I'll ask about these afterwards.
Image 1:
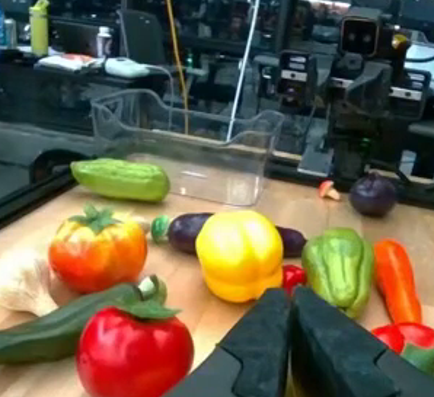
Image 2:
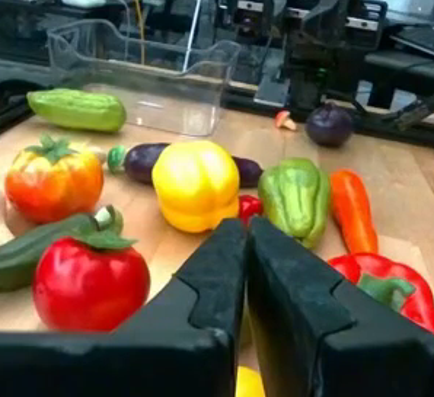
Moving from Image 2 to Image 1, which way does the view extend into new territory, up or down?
Up
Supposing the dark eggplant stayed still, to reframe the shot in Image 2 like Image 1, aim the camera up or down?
Up
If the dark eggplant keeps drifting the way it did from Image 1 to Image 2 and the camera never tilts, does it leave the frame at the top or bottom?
Top
